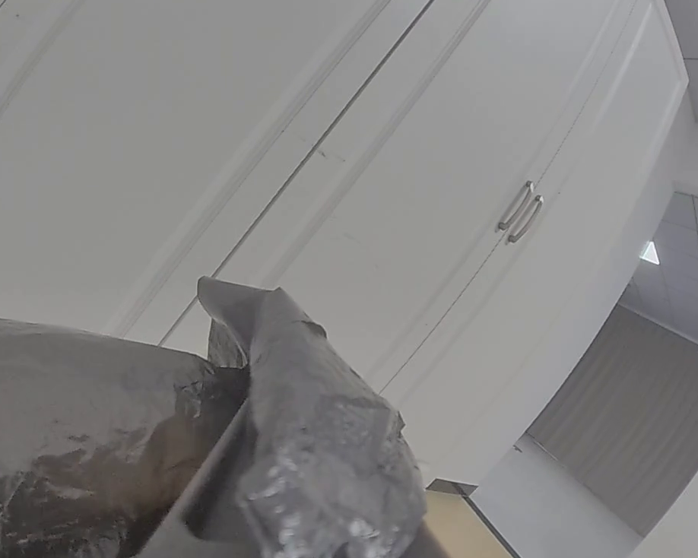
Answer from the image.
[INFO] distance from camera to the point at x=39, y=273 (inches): 15.5
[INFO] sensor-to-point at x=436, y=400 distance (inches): 32.8
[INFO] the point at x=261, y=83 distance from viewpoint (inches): 16.3
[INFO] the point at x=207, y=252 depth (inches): 18.8
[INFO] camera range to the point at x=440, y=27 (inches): 18.9
